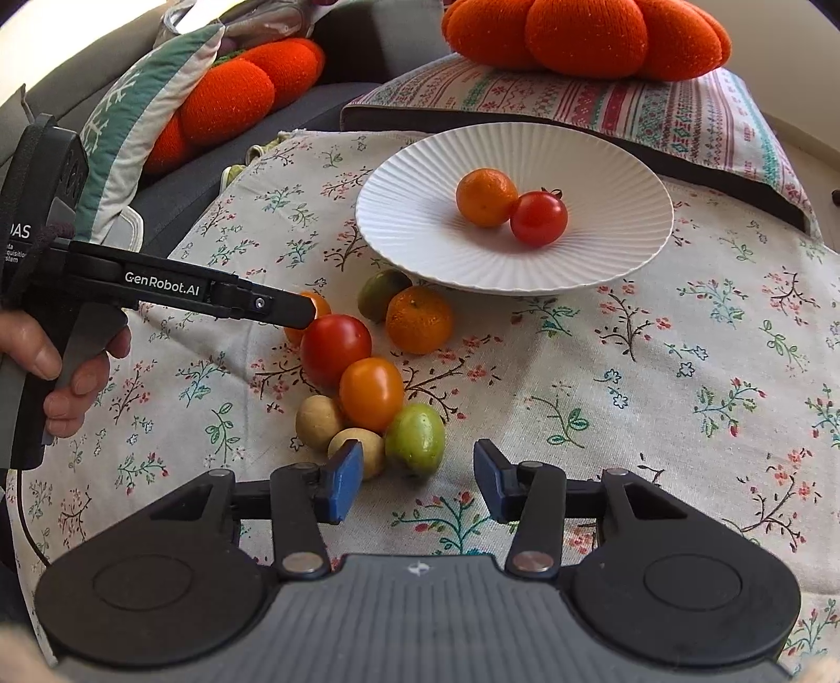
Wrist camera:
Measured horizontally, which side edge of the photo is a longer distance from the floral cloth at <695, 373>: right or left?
left

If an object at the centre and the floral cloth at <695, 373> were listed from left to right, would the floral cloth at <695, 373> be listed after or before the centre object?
after

